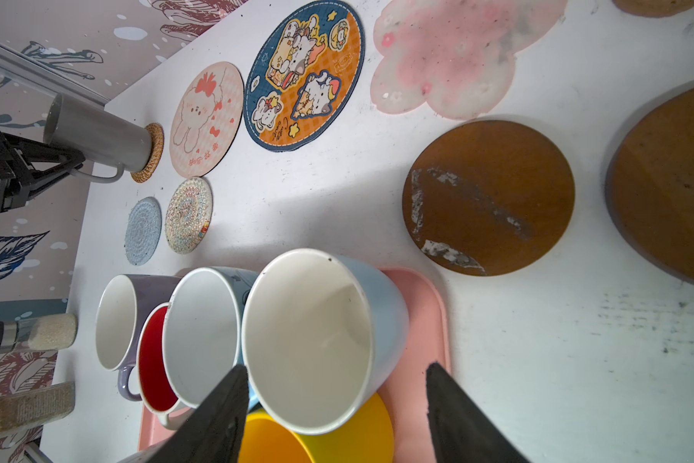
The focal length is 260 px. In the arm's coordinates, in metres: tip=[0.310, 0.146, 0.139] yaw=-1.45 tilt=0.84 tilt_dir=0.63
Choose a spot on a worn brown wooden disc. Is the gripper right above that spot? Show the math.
Worn brown wooden disc: at (489, 196)
Spot straight below the gripper: (361, 364)
Error right in the image: about 0.061 m
Error up in the image: about 0.093 m
Image right, in the arm's axes = (cos(yaw), sin(yaw)) = (cos(-1.45), sin(-1.45)) = (0.121, -0.993)
Image up, in the arm's axes = (-sin(yaw), cos(yaw)) = (0.993, 0.121)
Move = error right * image right + error up * image up = 0.061 * (0.121, -0.993) + 0.093 * (0.993, 0.121) = (0.100, -0.049) m
Goal = tip + move = (0.310, 0.146) + (0.100, -0.049) = (0.410, 0.097) m
Distance to move = sqrt(0.100^2 + (-0.049)^2) = 0.111 m
Lined up (within 0.02 m)? 0.111 >= 0.02, so no
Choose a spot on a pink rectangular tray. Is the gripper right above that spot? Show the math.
Pink rectangular tray: at (425, 320)
Spot straight below the gripper: (361, 364)
Error right in the image: about 0.008 m
Error up in the image: about 0.011 m
Image right, in the arm's axes = (cos(yaw), sin(yaw)) = (cos(-1.45), sin(-1.45)) = (0.121, -0.993)
Image up, in the arm's axes = (-sin(yaw), cos(yaw)) = (0.993, 0.121)
Move = error right * image right + error up * image up = 0.008 * (0.121, -0.993) + 0.011 * (0.993, 0.121) = (0.012, -0.007) m
Goal = tip + move = (0.310, 0.146) + (0.012, -0.007) = (0.322, 0.139) m
Distance to move = sqrt(0.012^2 + (-0.007)^2) = 0.014 m
Lined up (within 0.02 m)? 0.014 < 0.02, so yes
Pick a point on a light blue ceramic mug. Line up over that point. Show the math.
Light blue ceramic mug: at (386, 316)
Spot straight below the gripper: (361, 364)
Error right in the image: about 0.006 m
Error up in the image: about 0.018 m
Image right, in the arm's axes = (cos(yaw), sin(yaw)) = (cos(-1.45), sin(-1.45)) = (0.121, -0.993)
Image up, in the arm's axes = (-sin(yaw), cos(yaw)) = (0.993, 0.121)
Move = error right * image right + error up * image up = 0.006 * (0.121, -0.993) + 0.018 * (0.993, 0.121) = (0.019, -0.004) m
Goal = tip + move = (0.310, 0.146) + (0.019, -0.004) = (0.329, 0.142) m
Distance to move = sqrt(0.019^2 + (-0.004)^2) = 0.019 m
Lined up already (within 0.02 m)? 0.019 < 0.02, so yes
